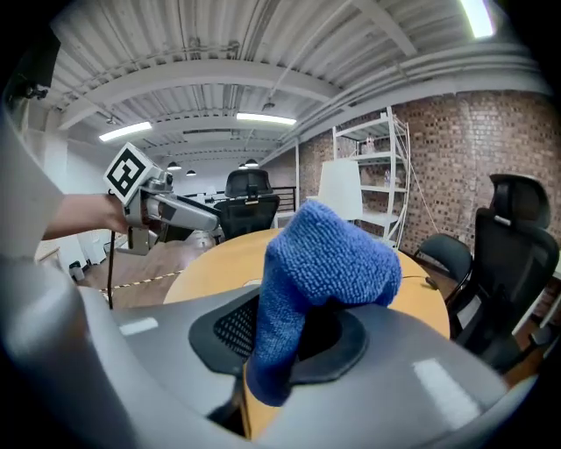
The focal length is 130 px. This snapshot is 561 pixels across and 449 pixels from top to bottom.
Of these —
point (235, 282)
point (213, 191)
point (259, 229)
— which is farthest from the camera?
point (213, 191)

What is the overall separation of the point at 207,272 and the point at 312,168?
3579 mm

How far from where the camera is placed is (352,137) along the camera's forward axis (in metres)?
1.83

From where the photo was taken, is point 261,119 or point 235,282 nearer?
point 235,282

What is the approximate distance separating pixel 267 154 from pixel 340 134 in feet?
13.29

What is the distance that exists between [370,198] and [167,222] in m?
2.60

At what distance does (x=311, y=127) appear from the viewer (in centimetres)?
304.4

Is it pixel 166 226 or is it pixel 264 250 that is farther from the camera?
pixel 264 250

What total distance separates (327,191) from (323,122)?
3.35 meters

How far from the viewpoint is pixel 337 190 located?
36.0 centimetres

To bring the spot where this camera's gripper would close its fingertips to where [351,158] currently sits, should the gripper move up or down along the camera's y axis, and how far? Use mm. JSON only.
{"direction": "up", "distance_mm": 968}

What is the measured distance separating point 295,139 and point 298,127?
605 mm

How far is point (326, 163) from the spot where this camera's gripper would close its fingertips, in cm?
39.7

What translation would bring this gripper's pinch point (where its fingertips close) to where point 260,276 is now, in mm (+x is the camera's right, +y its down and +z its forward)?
(-67, 138, 329)

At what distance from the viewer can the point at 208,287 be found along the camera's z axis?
0.37 m

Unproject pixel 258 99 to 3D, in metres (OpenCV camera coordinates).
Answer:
(-0.509, -2.575, 2.183)

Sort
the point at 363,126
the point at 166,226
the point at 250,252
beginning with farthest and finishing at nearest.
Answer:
the point at 363,126 → the point at 250,252 → the point at 166,226

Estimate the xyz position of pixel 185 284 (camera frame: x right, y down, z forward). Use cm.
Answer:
(-33.0, 21.5, 36.7)

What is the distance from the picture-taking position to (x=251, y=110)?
2.63 metres

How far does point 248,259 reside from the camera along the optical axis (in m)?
0.55

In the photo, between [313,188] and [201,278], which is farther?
[313,188]

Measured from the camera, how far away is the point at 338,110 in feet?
6.84

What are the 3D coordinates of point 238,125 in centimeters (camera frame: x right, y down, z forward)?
(-114.3, -252.1, 295.3)

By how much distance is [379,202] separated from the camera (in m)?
1.92

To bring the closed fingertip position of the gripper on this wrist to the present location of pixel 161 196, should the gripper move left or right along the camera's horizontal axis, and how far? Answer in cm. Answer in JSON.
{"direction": "left", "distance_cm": 15.3}

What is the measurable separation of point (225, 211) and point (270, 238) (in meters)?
0.40

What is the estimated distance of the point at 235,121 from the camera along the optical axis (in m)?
2.86
